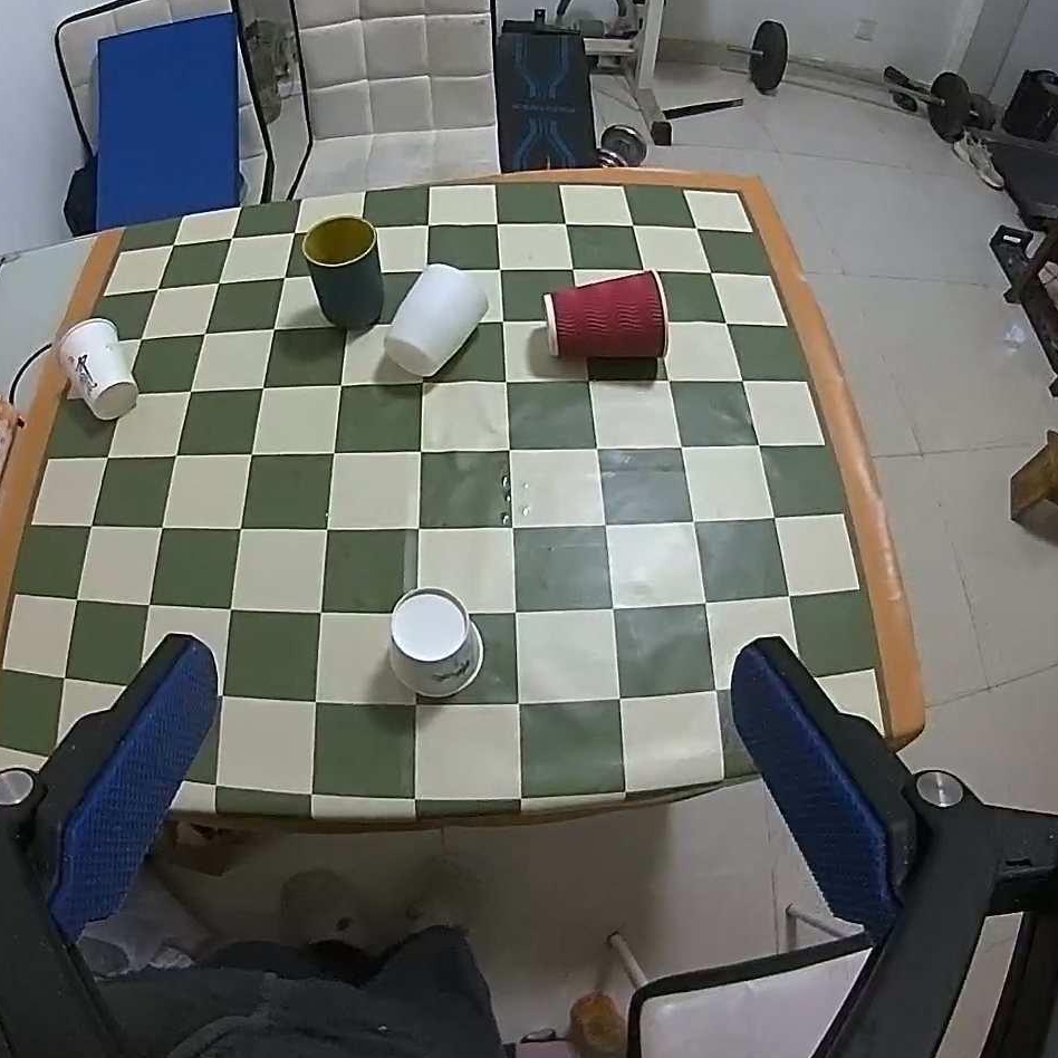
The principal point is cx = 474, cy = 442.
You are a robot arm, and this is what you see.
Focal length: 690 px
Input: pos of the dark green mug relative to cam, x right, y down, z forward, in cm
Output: (-12.5, -20.0, 66.8)
